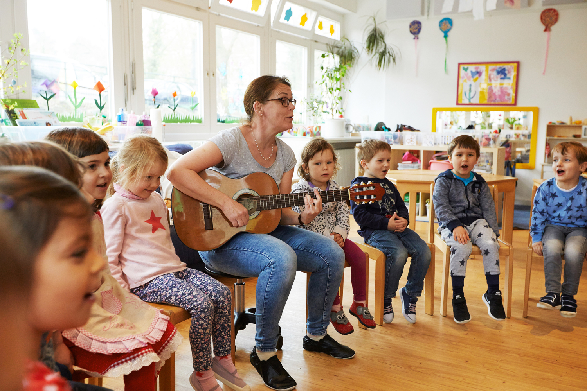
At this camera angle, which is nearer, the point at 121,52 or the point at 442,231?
the point at 442,231

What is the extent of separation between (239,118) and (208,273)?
3.10 metres

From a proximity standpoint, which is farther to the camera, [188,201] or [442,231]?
[442,231]

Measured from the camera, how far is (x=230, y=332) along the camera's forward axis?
155cm

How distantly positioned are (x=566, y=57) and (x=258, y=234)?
5.43m

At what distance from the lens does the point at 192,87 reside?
4.16 meters

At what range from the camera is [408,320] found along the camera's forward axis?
223 cm

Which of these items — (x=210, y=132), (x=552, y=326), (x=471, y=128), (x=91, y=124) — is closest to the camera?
(x=552, y=326)

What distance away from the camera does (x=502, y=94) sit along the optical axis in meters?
5.91

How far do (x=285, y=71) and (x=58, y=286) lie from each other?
534 centimetres

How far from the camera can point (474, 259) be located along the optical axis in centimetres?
340

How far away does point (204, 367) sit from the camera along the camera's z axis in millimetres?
1457

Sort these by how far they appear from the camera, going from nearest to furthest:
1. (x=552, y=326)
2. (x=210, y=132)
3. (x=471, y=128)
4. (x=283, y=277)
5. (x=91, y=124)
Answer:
1. (x=283, y=277)
2. (x=552, y=326)
3. (x=91, y=124)
4. (x=210, y=132)
5. (x=471, y=128)

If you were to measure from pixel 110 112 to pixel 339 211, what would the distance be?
6.98 ft

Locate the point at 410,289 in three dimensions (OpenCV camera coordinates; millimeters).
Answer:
(574, 461, 2252)

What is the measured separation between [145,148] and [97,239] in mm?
399

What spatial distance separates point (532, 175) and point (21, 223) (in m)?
6.47

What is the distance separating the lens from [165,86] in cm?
388

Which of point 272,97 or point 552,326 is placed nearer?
point 272,97

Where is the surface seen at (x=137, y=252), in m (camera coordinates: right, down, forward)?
(-0.50, 0.18, 1.45)

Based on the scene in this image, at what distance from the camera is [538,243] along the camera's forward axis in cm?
233

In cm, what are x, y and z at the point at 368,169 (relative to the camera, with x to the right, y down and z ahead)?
(39, -14, 236)

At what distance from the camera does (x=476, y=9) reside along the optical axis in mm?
5703
